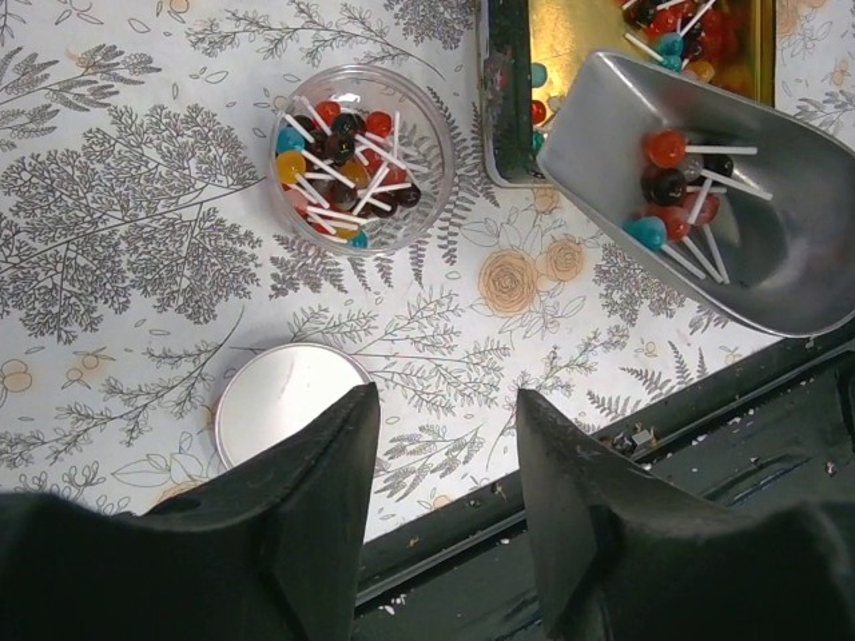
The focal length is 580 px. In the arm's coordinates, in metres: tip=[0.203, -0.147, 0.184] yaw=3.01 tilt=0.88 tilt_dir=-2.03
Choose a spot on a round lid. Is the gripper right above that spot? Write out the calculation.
Round lid: pixel (289, 383)
Going straight down, the gripper lands at: (329, 345)
Gap right in the picture ≈ -0.022 m
Gap up in the picture ≈ -0.020 m
Picture right, in the arm's axes = (cos(yaw), sin(yaw)) = (cos(3.01), sin(3.01)) = (-0.991, 0.131)
Picture up, in the arm's axes = (-sin(yaw), cos(yaw)) = (-0.131, -0.991)
Move = gap right × picture right + gap up × picture up = -0.022 × (-0.991, 0.131) + (-0.020) × (-0.131, -0.991) = (0.024, 0.017) m
Target = tip + move = (0.203, -0.147) + (0.024, 0.017) = (0.227, -0.130) m
Distance to move = √(0.024² + 0.017²) = 0.029 m
Lined up (within 0.02 m)? 0.029 ≥ 0.02, so no
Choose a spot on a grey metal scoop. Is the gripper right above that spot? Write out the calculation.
Grey metal scoop: pixel (804, 243)
Going straight down, the gripper lands at: (329, 345)
Gap right in the picture ≈ 0.178 m
Gap up in the picture ≈ 0.049 m
Picture right, in the arm's axes = (cos(yaw), sin(yaw)) = (cos(3.01), sin(3.01)) = (-0.991, 0.131)
Picture up, in the arm's axes = (-sin(yaw), cos(yaw)) = (-0.131, -0.991)
Move = gap right × picture right + gap up × picture up = 0.178 × (-0.991, 0.131) + 0.049 × (-0.131, -0.991) = (-0.183, -0.025) m
Target = tip + move = (0.203, -0.147) + (-0.183, -0.025) = (0.020, -0.172) m
Distance to move = √((-0.183)² + (-0.025)²) = 0.185 m
Lined up (within 0.02 m)? 0.185 ≥ 0.02, so no
